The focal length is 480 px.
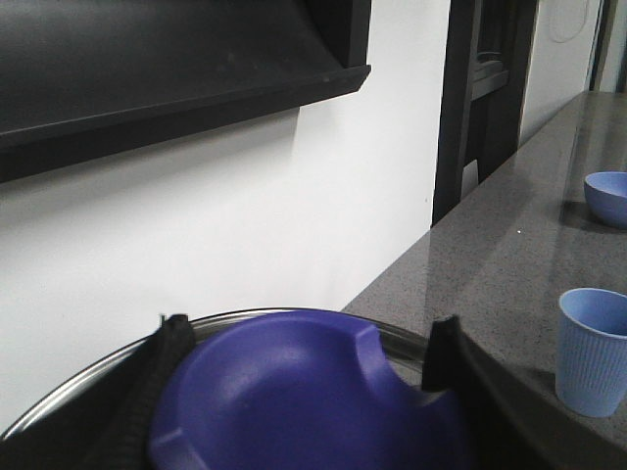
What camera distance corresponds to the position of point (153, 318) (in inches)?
14.39

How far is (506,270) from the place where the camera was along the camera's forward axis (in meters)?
0.726

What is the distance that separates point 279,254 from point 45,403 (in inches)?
13.28

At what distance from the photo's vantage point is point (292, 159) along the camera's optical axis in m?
0.467

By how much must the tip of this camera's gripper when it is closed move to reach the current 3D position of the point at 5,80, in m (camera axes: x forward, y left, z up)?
(0.080, 0.124, 0.087)

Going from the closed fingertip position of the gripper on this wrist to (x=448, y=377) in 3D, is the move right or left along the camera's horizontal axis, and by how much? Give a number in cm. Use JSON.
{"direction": "right", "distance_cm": 2.7}

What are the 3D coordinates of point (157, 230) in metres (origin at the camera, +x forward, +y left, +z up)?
(0.349, 0.113, -0.011)

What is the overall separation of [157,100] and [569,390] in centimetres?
45.3

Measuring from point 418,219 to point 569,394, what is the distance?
377 millimetres

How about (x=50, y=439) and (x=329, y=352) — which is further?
(x=329, y=352)

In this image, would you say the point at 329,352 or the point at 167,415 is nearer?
the point at 167,415

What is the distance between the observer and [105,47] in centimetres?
24.2

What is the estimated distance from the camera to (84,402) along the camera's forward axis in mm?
74

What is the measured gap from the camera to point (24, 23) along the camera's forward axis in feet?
0.688

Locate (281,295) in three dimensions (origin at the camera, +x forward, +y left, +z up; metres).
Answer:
(0.506, 0.034, -0.084)

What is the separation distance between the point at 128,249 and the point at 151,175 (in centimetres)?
5.3

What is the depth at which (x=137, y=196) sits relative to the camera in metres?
0.329

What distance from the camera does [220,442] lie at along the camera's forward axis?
90mm

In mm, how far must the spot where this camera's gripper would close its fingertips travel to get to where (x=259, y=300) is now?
366

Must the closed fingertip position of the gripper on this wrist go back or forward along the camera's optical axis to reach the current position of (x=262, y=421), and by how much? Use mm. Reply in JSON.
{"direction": "back", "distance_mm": 20}

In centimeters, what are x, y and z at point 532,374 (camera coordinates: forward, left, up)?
(52.5, -23.5, -17.1)

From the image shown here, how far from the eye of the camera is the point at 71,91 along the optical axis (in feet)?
0.719

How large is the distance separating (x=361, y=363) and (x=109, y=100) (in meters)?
0.189

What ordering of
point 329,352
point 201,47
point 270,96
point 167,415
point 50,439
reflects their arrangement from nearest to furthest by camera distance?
point 50,439, point 167,415, point 329,352, point 201,47, point 270,96

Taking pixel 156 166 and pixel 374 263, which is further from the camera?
pixel 374 263

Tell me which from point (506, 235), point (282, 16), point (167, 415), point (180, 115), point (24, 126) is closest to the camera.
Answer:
point (167, 415)

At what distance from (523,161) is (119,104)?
45.18 inches
